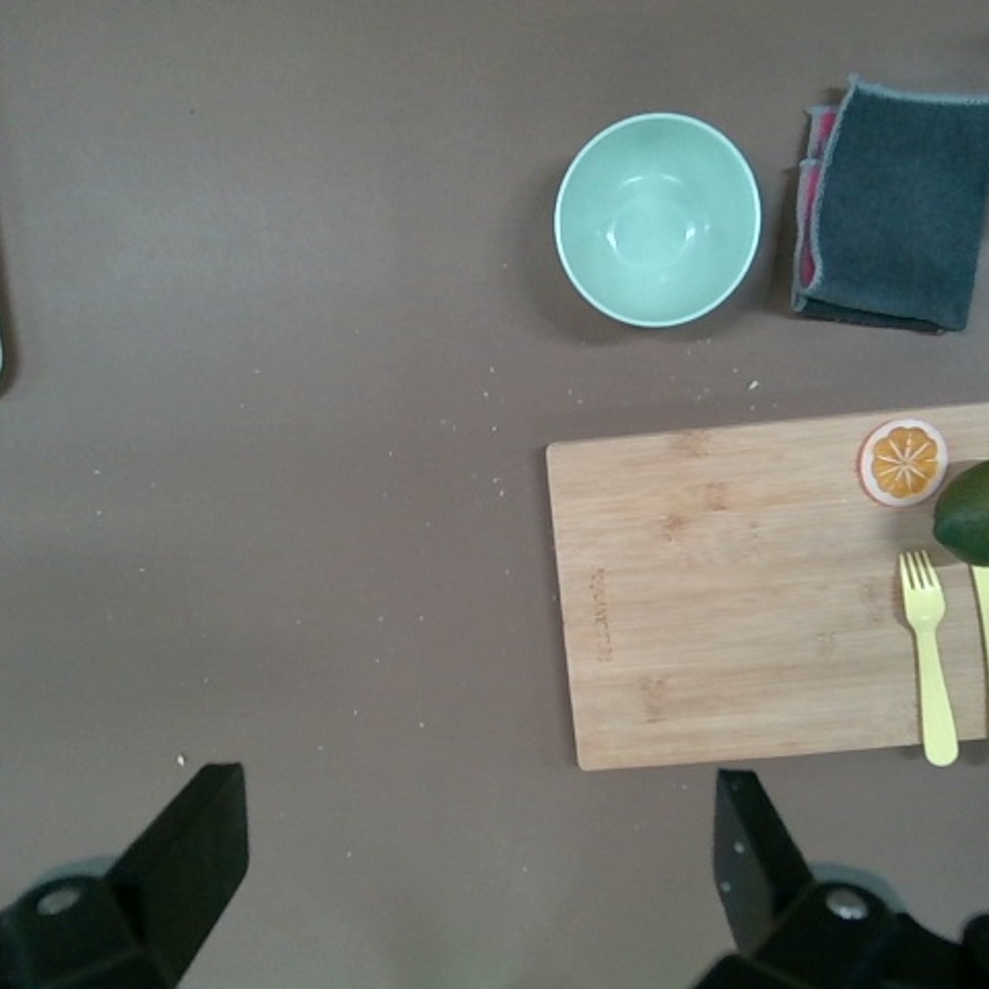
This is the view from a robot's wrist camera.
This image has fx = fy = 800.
Current distance from fingertips to the cutting board near x=730, y=592? Measure in mm. Number only. Answer: 407
